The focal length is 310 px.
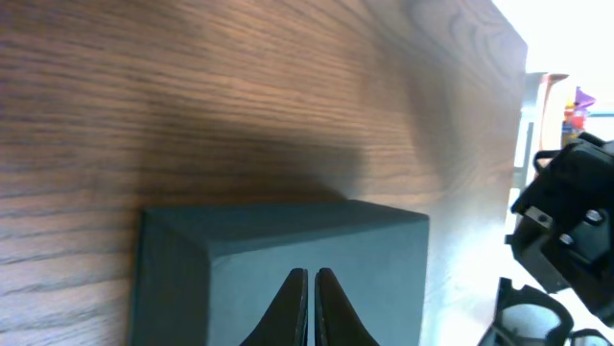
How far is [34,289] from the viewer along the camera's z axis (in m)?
0.145

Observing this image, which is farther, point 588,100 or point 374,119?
point 588,100

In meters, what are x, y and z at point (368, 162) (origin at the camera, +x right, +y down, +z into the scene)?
(0.064, -0.011, 0.339)

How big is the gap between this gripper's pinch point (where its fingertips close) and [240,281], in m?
0.046

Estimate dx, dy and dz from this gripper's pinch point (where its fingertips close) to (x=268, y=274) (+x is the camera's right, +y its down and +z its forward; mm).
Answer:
(-18, 12, 45)

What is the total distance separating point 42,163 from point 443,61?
1.527 ft

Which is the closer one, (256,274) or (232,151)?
(256,274)

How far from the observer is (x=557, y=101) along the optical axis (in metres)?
1.083

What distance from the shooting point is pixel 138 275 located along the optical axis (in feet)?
0.577

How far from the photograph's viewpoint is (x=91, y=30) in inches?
5.83

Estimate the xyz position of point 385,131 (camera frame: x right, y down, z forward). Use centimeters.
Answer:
(8.6, -4.8, 35.4)

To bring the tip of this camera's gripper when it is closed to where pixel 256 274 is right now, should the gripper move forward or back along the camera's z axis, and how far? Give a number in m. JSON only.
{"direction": "forward", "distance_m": 0.041}

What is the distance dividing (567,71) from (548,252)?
1.167m

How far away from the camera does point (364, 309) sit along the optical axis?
196 mm

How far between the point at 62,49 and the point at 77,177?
6.0 cm

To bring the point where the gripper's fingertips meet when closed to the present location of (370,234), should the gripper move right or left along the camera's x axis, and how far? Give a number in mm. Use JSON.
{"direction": "right", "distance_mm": 39}

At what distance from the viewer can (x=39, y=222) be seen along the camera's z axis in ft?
0.471

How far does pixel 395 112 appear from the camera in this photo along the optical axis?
1.201ft

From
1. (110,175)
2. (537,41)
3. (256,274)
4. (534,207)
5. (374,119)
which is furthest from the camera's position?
(537,41)

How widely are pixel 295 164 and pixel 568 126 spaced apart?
4.198 feet

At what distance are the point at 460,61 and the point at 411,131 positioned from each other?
0.191m

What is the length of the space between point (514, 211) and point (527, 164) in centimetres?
105.1

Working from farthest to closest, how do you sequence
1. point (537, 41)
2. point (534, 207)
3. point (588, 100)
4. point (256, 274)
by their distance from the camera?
point (588, 100) > point (537, 41) > point (534, 207) > point (256, 274)

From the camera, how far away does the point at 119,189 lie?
166 mm

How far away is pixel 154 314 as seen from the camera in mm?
158

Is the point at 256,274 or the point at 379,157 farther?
the point at 379,157

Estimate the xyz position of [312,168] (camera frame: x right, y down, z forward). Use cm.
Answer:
(0.2, -0.4, 27.4)
